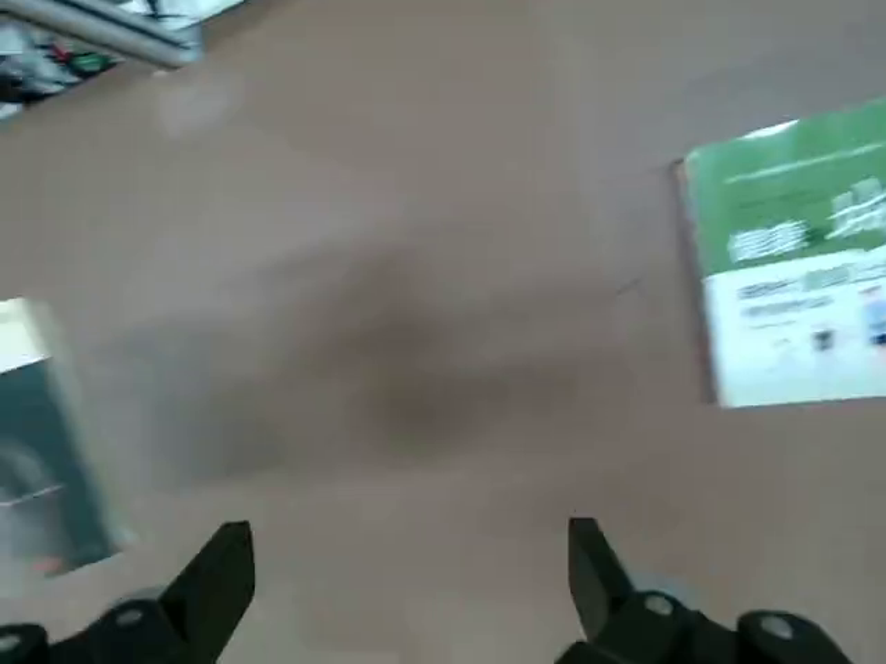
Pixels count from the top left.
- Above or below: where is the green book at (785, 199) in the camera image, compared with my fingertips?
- above
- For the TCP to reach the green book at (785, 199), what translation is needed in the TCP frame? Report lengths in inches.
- right: 11.6 in, up: 5.3 in and forward: 12.3 in
